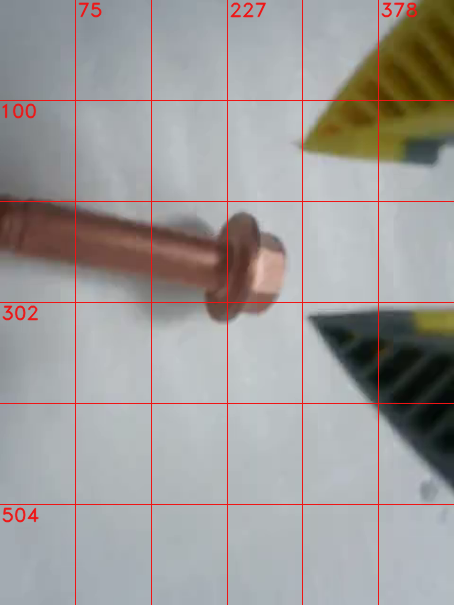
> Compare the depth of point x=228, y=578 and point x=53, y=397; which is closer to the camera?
point x=228, y=578
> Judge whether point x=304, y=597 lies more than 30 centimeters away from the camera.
No.
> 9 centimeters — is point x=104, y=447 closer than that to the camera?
No.
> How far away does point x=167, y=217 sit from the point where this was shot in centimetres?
19.3
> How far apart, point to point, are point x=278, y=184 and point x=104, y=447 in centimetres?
13.8
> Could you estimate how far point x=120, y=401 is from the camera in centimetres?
19.4
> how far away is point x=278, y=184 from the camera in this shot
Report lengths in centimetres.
17.6
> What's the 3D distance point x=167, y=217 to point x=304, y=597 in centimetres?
16.1
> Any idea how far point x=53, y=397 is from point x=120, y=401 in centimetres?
3.6
